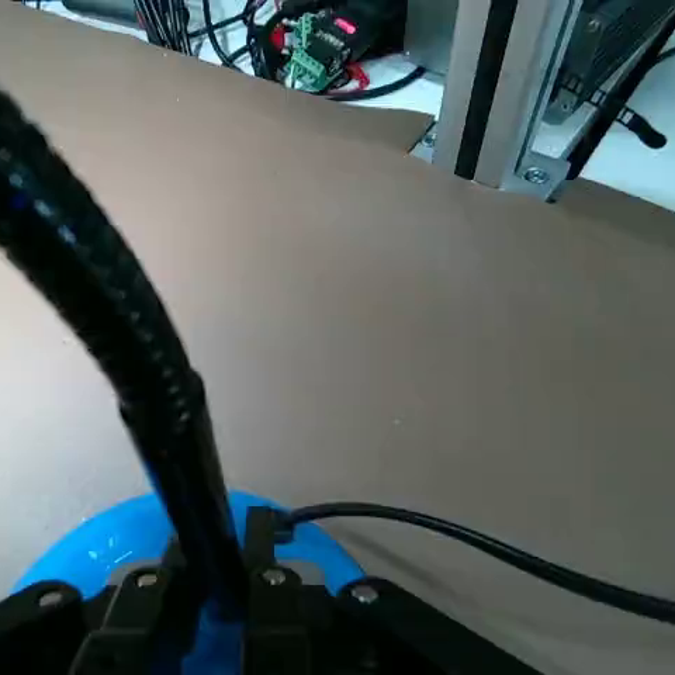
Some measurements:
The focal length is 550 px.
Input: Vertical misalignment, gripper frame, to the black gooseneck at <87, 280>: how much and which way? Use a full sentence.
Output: For the arm to point straight at the black gooseneck at <87, 280>, its up/down shift in the gripper's own frame is 7.2 centimeters up.
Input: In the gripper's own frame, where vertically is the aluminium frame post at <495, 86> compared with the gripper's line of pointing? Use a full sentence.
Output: Looking through the wrist camera, the vertical separation between the gripper's forward line and the aluminium frame post at <495, 86> is 15.5 centimeters up.
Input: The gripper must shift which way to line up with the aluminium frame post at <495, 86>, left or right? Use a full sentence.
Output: With respect to the fingers, the aluminium frame post at <495, 86> is located on the right.
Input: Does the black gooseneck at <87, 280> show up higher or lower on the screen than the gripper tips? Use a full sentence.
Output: The black gooseneck at <87, 280> is higher in the picture.
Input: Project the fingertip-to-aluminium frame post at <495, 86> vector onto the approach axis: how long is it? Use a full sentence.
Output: Looking down the gripper's axis, the fingertips are behind the aluminium frame post at <495, 86> by 9.9 centimeters.
